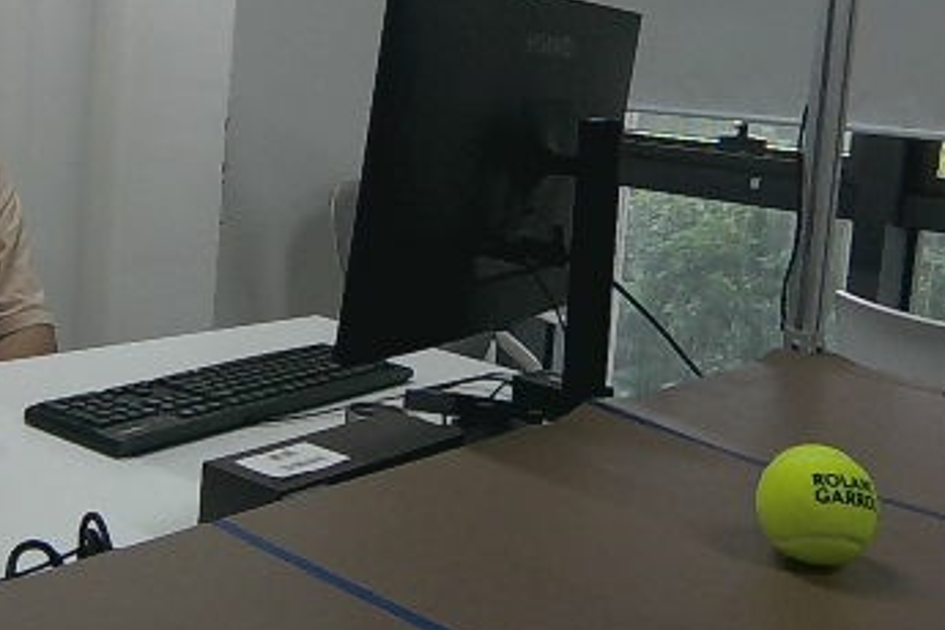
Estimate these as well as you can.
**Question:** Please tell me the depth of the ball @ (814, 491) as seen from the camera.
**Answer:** 28.3 inches

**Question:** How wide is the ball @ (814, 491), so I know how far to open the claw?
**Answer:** 2.6 inches

